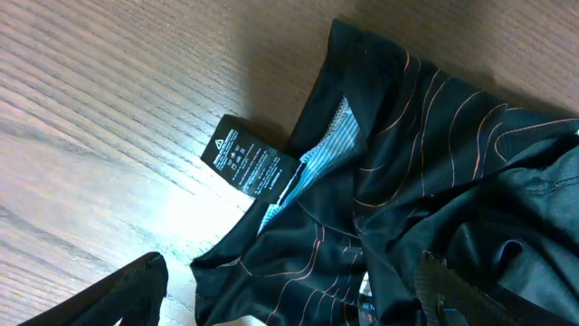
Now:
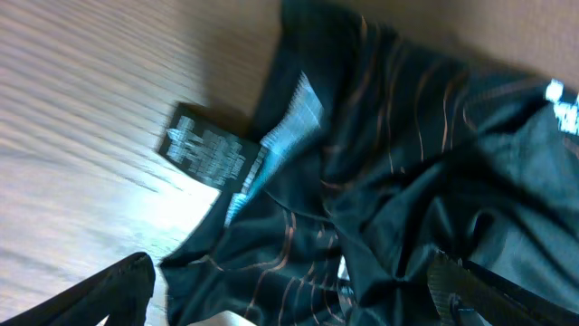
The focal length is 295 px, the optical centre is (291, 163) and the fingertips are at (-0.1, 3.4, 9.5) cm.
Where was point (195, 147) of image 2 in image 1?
[239, 157]
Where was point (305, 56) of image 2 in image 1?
[348, 82]
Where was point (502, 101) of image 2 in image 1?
[534, 137]
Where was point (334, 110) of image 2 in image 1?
[371, 134]
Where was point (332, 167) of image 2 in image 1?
[365, 186]
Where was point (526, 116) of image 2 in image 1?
[559, 153]
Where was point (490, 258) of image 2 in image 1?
[516, 287]
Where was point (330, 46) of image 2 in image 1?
[373, 75]
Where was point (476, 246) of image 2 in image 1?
[502, 274]
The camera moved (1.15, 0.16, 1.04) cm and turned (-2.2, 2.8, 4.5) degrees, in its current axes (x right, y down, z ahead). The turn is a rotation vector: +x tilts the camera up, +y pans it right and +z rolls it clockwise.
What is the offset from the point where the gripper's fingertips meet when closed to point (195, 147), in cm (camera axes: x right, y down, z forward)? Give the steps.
Match in image 1: (239, 157)
Lens distortion: small
Corrected for the turn = (239, 157) rotated by (2.2, -2.8, -4.5) degrees = (223, 150)
Shift in x = 223 - 195 = 28 px
Pixels from centre = 223 - 291 = -68 px
Depth = (focal length * move right - pixels from centre * move ahead) / shift = (295 * 1.15 - (-68) * 1.04) / 28 = (339.25 - (-70.72)) / 28 = 409.97 / 28 = 14.6 cm
Right of the camera = (x - centre x) * depth / focal length = (195 - 291) * 14.6 / 295 = -4.8 cm
Down from the camera = (y - centre y) * depth / focal length = (147 - 163) * 14.6 / 295 = -0.8 cm
Offset = (right, down, depth) - fingertips = (-4.8, -0.8, 14.6) - (-0.1, 3.4, 9.5) = (-4.7, -4.2, 5.1) cm
Between the fingers? no
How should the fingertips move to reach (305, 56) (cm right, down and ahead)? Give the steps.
Match in image 1: (348, 82)
Lens distortion: small
Corrected for the turn = (348, 82) rotated by (2.2, -2.8, -4.5) degrees = (327, 67)
Shift in x = 327 - 305 = 22 px
Pixels from centre = 327 - 291 = 36 px
Depth = (focal length * move right - pixels from centre * move ahead) / shift = (295 * 1.15 - 36 * 1.04) / 22 = (339.25 - 37.44) / 22 = 301.81 / 22 = 13.7 cm
Right of the camera = (x - centre x) * depth / focal length = (305 - 291) * 13.7 / 295 = 0.7 cm
Down from the camera = (y - centre y) * depth / focal length = (56 - 163) * 13.7 / 295 = -5.0 cm
Offset = (right, down, depth) - fingertips = (0.7, -5.0, 13.7) - (-0.1, 3.4, 9.5) = (0.8, -8.4, 4.2) cm
Between the fingers? no
